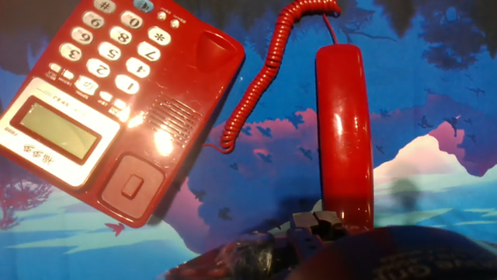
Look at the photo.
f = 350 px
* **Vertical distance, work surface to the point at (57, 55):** 44 mm
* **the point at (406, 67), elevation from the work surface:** 0 mm
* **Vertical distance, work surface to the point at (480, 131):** 0 mm
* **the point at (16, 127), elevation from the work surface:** 60 mm
